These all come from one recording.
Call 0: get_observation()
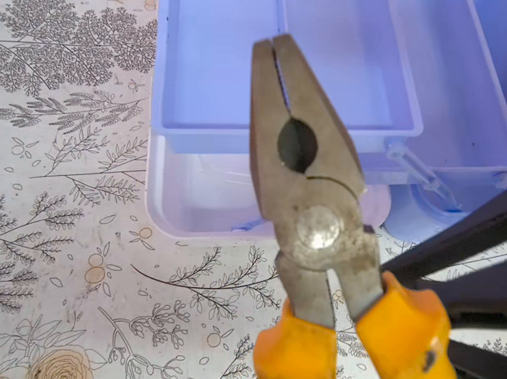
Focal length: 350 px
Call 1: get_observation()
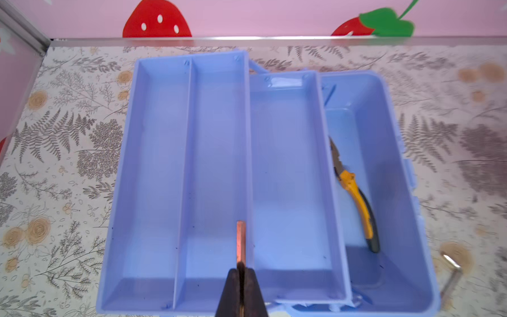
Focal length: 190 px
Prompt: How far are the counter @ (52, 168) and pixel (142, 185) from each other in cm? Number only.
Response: 27.2

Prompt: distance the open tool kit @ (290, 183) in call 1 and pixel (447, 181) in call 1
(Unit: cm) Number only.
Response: 25.6

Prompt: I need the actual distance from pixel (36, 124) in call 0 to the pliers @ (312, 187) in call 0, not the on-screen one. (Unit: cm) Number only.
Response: 30.0

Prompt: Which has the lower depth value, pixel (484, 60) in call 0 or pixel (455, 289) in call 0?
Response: pixel (455, 289) in call 0

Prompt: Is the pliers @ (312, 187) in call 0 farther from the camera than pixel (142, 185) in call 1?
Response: No

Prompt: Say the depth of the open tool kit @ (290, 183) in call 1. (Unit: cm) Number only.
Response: 21.6

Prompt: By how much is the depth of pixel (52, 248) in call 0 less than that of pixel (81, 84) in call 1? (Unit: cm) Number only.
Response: 9.3

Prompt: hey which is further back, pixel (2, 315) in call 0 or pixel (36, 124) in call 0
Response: pixel (36, 124) in call 0

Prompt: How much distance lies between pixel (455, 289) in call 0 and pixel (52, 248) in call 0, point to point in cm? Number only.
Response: 26.7

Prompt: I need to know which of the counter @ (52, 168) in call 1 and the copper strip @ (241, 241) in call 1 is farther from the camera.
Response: counter

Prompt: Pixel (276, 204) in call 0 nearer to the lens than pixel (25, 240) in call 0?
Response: Yes

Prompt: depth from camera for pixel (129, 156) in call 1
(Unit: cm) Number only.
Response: 18.1

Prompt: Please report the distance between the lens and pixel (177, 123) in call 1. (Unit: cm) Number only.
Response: 20.2

